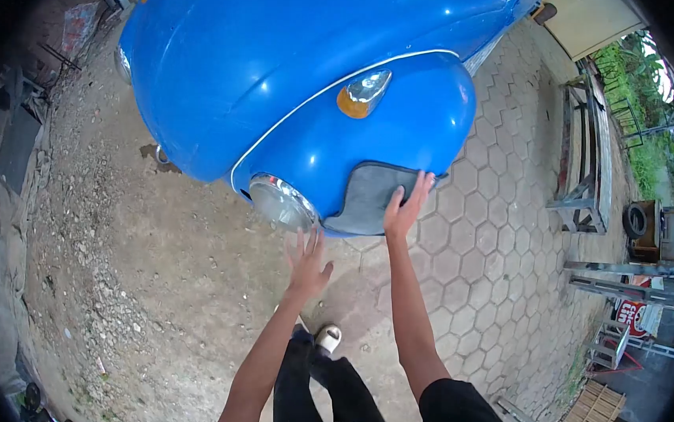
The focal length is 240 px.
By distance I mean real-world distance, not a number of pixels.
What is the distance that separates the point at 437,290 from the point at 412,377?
0.985 metres

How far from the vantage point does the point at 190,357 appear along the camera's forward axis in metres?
1.005

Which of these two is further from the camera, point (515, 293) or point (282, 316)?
point (515, 293)

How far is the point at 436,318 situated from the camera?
3.978ft

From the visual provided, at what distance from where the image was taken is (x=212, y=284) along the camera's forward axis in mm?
1079

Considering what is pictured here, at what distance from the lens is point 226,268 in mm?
1111

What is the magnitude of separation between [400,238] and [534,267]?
1.605 metres

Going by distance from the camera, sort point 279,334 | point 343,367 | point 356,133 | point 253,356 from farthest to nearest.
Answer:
point 343,367
point 356,133
point 279,334
point 253,356

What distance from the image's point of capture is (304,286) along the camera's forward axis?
20.10 inches

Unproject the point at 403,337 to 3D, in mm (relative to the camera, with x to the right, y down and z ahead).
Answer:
(128, 238, 405)

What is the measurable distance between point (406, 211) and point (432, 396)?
0.379 meters

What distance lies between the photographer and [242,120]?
493 millimetres

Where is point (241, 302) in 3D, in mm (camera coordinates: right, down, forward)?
(-489, 461, 1111)

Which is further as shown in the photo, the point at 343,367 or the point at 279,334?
the point at 343,367

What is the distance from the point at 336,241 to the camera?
1.210 metres

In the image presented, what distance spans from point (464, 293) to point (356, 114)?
1257mm

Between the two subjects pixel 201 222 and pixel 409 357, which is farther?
pixel 201 222

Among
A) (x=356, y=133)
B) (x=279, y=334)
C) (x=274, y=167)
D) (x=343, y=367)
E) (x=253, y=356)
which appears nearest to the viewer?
(x=253, y=356)

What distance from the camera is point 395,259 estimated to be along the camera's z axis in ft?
1.665

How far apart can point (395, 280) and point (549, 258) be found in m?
1.822

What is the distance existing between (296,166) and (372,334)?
97.4 centimetres

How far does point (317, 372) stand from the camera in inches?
33.87

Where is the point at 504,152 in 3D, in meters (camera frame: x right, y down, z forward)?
(1.156, -0.428, 1.356)
